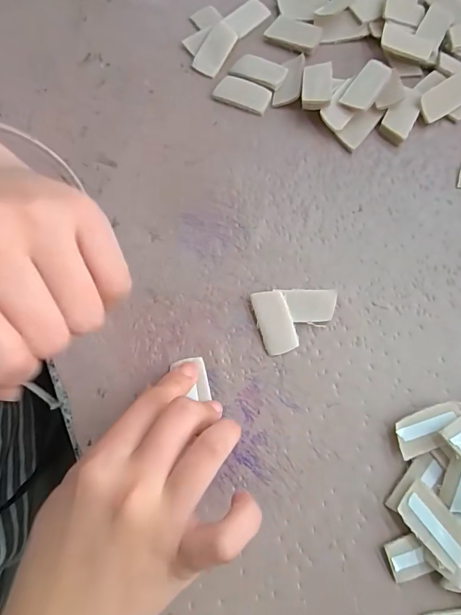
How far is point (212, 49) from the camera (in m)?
0.307
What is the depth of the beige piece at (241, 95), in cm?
30.5
